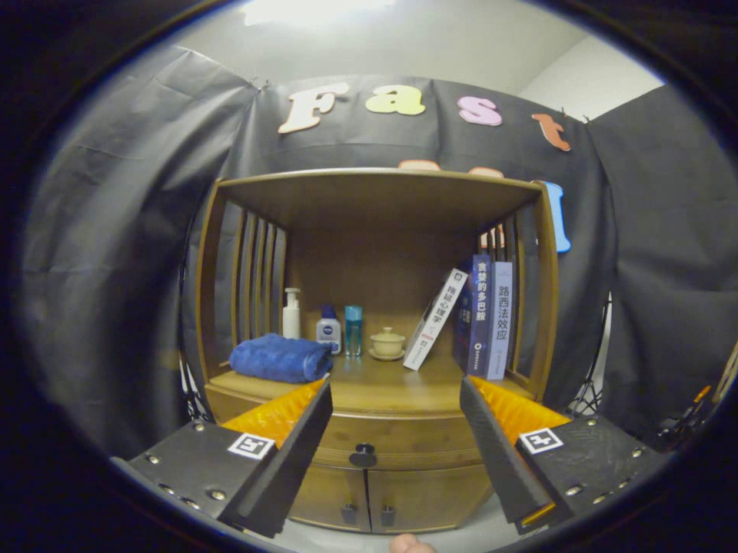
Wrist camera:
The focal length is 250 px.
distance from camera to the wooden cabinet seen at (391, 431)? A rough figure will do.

28 centimeters

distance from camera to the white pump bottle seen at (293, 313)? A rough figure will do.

60 centimeters

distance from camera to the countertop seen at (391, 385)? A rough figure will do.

40 centimeters

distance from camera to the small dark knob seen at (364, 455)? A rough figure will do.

26 centimeters

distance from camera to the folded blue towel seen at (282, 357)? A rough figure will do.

39 centimeters

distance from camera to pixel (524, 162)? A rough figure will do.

70 centimeters

